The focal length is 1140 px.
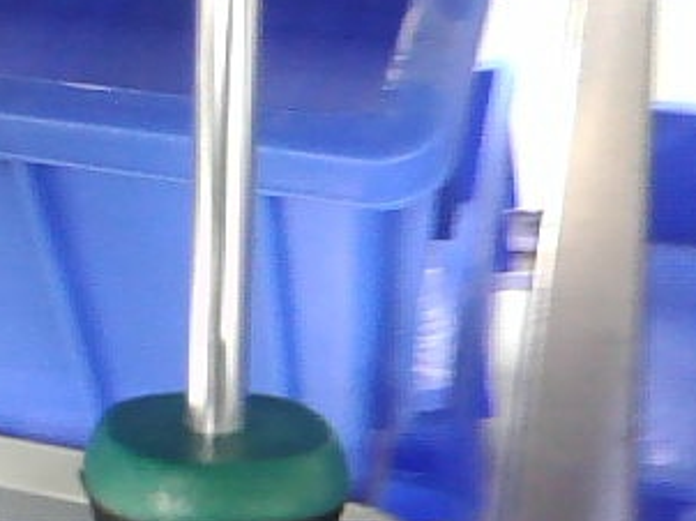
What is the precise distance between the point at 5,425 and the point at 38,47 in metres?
0.292

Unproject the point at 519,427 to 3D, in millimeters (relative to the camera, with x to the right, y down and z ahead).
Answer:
(58, 57, 398)

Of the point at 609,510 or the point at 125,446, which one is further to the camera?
the point at 609,510

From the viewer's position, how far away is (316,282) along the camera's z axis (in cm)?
31.6

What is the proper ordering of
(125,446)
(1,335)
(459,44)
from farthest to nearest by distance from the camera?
(1,335)
(459,44)
(125,446)

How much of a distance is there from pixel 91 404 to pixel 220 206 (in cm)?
28.5

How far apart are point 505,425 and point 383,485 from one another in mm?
48

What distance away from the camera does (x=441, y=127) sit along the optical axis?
286 mm

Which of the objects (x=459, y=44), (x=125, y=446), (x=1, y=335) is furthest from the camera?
(x=1, y=335)

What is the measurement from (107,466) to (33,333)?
0.274m

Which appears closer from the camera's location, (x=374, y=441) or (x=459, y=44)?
(x=459, y=44)

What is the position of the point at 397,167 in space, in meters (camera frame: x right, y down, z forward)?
(0.011, -0.022, 0.275)

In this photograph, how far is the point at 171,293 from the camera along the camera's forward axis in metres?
0.333

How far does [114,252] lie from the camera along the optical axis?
1.063ft

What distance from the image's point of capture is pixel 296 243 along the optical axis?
0.305m

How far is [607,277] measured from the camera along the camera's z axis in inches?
17.77

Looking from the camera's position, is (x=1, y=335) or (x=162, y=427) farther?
(x=1, y=335)

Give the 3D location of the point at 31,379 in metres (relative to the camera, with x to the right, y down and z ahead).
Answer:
(-0.108, 0.041, 0.381)

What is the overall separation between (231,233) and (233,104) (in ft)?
0.040

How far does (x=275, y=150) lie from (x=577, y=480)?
17.3 cm

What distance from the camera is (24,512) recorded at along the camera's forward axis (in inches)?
15.50

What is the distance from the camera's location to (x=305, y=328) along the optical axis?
332 millimetres

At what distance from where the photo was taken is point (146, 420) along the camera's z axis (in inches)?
4.23
